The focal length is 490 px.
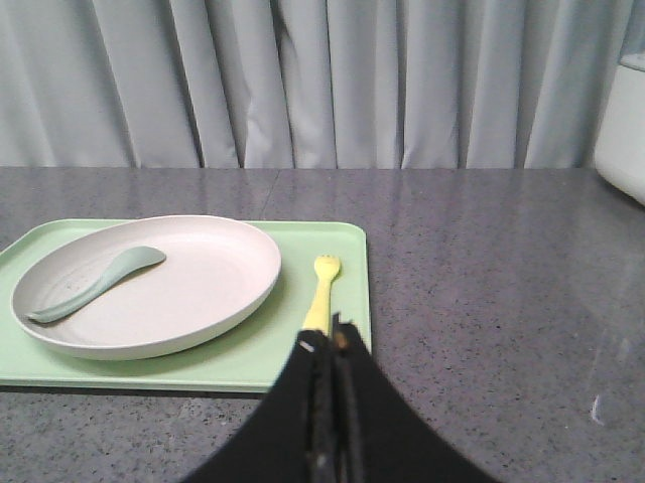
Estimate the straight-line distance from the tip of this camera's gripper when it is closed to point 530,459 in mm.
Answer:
243

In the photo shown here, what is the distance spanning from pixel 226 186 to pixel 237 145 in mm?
105

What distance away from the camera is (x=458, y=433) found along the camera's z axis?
12.45 inches

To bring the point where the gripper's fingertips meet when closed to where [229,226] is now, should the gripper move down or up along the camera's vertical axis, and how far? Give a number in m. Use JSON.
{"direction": "up", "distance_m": 0.035}

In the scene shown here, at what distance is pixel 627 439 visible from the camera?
30.9 centimetres

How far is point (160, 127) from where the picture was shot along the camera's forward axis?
78.0cm

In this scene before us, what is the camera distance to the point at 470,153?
0.773 m

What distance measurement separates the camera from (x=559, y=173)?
0.756 metres

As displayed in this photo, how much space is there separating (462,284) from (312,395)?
41.5cm

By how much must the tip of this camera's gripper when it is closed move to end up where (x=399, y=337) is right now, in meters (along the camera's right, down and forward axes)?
(0.062, 0.056, 0.287)

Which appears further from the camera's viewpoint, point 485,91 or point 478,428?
point 485,91

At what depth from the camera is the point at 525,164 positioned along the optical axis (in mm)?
776

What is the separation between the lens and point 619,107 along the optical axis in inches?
24.83

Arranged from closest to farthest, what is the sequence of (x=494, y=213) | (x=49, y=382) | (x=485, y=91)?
(x=49, y=382)
(x=494, y=213)
(x=485, y=91)

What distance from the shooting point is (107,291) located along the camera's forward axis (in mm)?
459

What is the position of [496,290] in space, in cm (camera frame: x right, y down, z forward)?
(16.5, 5.6, 46.4)

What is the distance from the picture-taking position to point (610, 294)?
1.494ft

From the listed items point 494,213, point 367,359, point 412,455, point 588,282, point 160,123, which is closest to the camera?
point 412,455

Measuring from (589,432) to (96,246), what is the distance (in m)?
0.455

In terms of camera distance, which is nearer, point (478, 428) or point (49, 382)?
point (478, 428)

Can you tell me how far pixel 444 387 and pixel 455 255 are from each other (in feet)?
0.668

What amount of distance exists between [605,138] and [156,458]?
65.2 cm

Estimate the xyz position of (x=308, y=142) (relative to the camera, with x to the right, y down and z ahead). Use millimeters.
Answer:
(-16, -138, 784)

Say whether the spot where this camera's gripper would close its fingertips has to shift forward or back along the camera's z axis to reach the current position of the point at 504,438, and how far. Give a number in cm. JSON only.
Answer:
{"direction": "forward", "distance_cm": 19.6}

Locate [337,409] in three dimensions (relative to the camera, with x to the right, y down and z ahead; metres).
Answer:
(0.003, 0.033, 0.093)

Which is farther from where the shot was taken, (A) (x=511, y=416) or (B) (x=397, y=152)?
(B) (x=397, y=152)

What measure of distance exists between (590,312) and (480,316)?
95 millimetres
